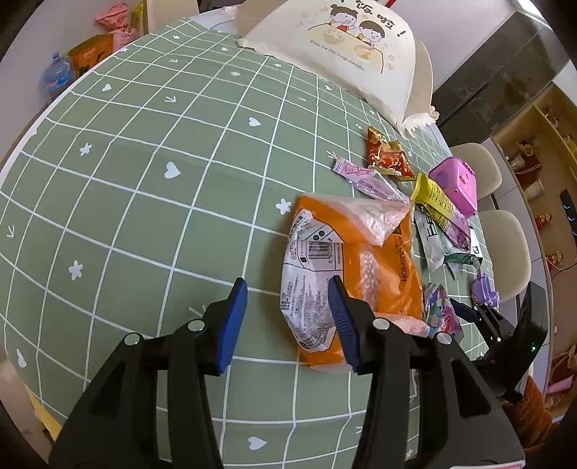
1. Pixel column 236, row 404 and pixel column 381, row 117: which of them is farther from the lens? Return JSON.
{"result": "pixel column 381, row 117"}
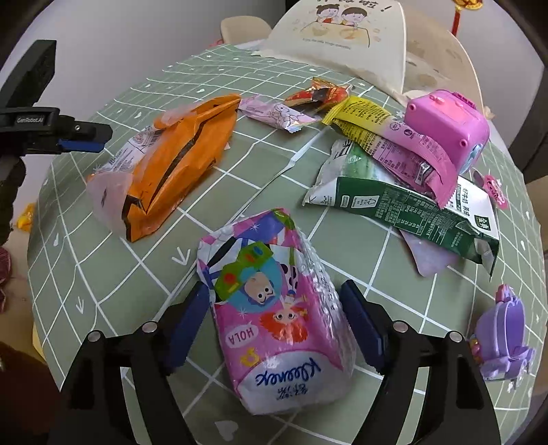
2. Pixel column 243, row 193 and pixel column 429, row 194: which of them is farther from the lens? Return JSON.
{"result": "pixel column 243, row 193"}
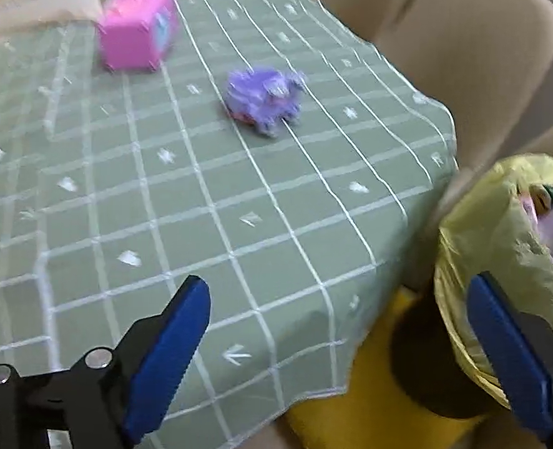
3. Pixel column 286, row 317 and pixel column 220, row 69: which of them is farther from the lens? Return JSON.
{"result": "pixel column 220, row 69"}
